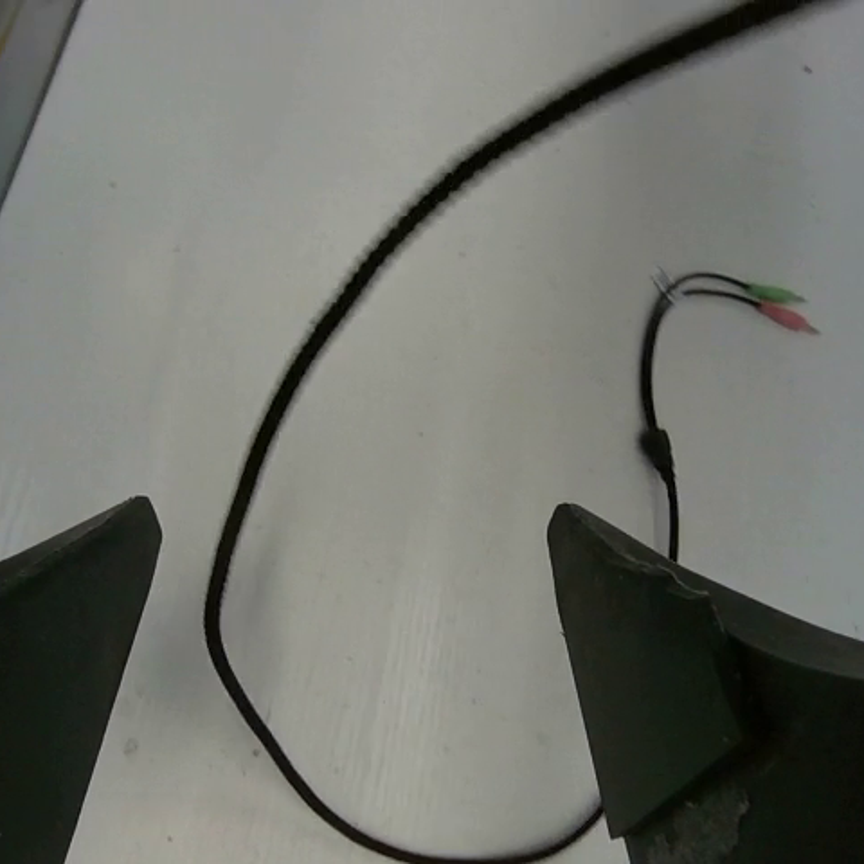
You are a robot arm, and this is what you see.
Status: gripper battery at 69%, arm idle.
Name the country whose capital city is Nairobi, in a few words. Kenya
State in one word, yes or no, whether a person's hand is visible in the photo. No
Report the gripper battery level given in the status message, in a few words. 69%
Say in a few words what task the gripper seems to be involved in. Handling or picking up a cable
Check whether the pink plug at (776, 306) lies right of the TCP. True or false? True.
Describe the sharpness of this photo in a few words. Somewhat soft and slightly blurry
